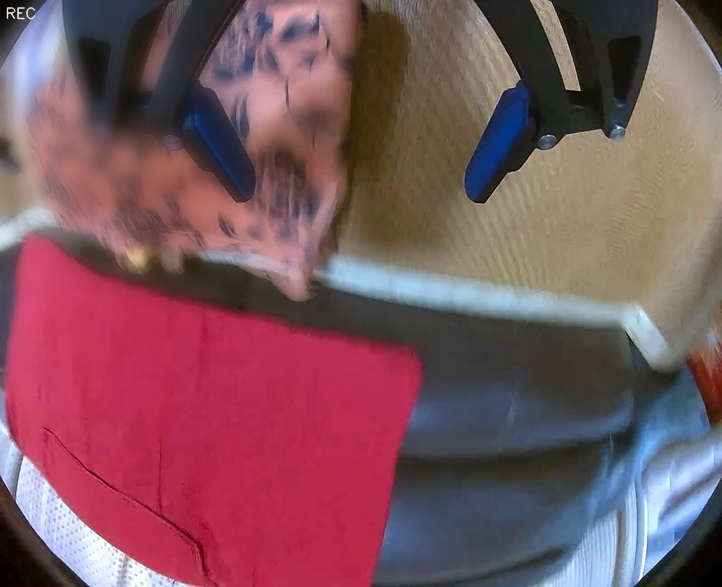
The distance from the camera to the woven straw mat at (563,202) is 20.3 centimetres.
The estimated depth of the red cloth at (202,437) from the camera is 26.5 centimetres.
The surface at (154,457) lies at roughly 25.3 centimetres from the camera.
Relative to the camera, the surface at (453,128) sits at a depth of 17.1 centimetres.
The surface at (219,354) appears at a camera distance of 28.8 centimetres.
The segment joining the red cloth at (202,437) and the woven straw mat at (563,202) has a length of 47.5 centimetres.
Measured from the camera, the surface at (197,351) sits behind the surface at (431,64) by 14.6 centimetres.
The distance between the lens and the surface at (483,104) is 15.3 centimetres.
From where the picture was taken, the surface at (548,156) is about 17.5 centimetres away.
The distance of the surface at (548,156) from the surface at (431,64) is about 12.0 centimetres.
